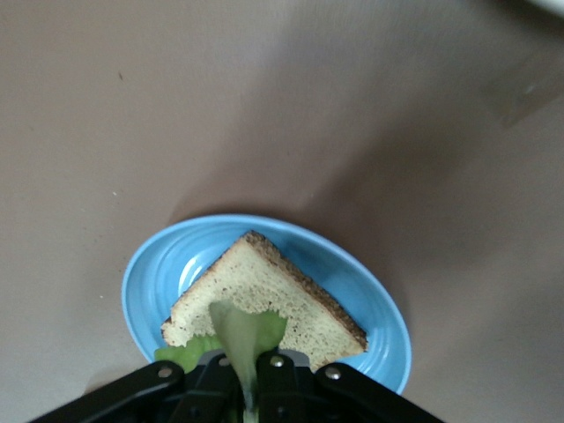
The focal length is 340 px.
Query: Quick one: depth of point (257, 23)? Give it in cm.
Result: 16.3 centimetres.
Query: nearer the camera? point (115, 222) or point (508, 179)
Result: Point (508, 179).
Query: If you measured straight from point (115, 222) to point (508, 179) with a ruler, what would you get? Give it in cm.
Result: 24.8 centimetres.
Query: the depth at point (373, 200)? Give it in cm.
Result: 19.1 centimetres.
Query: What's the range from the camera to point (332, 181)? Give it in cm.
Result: 19.1 centimetres.
